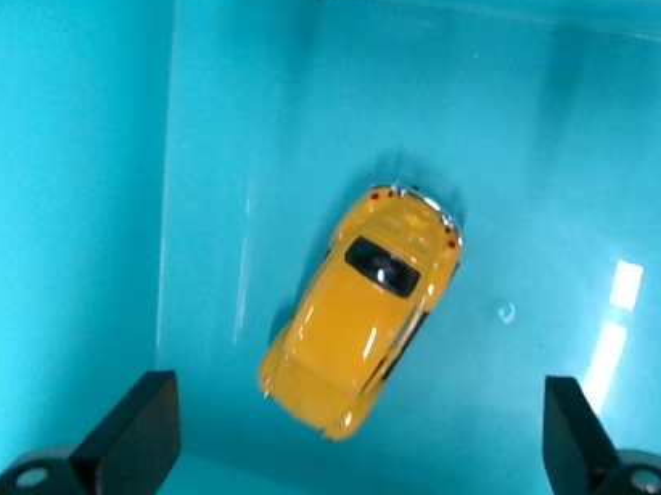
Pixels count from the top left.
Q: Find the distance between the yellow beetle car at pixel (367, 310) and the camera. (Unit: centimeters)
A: 21.5
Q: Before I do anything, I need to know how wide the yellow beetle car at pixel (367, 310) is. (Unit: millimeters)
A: 41
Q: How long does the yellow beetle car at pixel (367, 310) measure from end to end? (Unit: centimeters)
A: 9.7
